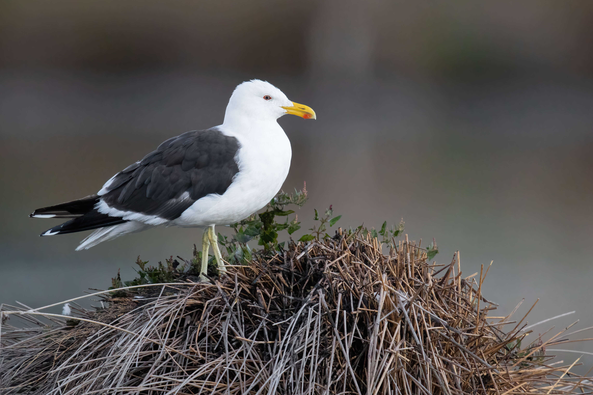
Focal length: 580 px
### Between the kelp gull at (x=195, y=176) and pixel (x=312, y=317), how far is it?
(A) 382 mm
(B) 247 mm
(C) 914 mm
(D) 591 mm
(A) 382 mm

### Judging from the image, how far is pixel (x=238, y=140) from pixel (x=202, y=214)?
(A) 303 mm
(B) 146 mm
(B) 146 mm

### Which is closer to the camera if you compare pixel (x=269, y=157) and pixel (x=312, y=317)?
(A) pixel (x=269, y=157)
(B) pixel (x=312, y=317)
(B) pixel (x=312, y=317)

### How far does pixel (x=238, y=140) lie from the point of view of this shot?
(A) 665 mm
(B) 1007 mm
(C) 439 mm
(B) 1007 mm

### The kelp gull — depth?
(A) 3569 mm
(B) 979 mm
(C) 6816 mm
(D) 1869 mm
(B) 979 mm

### what is distance of pixel (x=202, y=214) to the camera
(A) 206 mm
(B) 95 mm
(C) 960 mm
(D) 445 mm
(C) 960 mm

